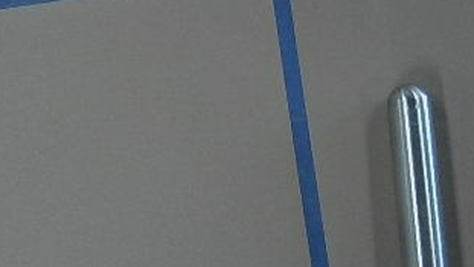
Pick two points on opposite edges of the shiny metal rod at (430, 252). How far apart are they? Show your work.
True size ≈ 2.2 cm
Opposite edges: (404, 255), (445, 251)
Size in pixels = sqrt((445 - 404)^2 + (255 - 251)^2) = 41 px
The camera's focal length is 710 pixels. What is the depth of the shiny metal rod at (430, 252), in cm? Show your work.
Distance = focal length * true size / size in pixels = 710 * 2.2 / 41 = 38.1 cm
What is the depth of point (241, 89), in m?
0.409
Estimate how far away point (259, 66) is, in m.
0.409
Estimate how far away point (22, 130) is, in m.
0.411
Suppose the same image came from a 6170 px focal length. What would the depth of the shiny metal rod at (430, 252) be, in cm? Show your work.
Distance = focal length * true size / size in pixels = 6170 * 2.2 / 41 = 331.1 cm
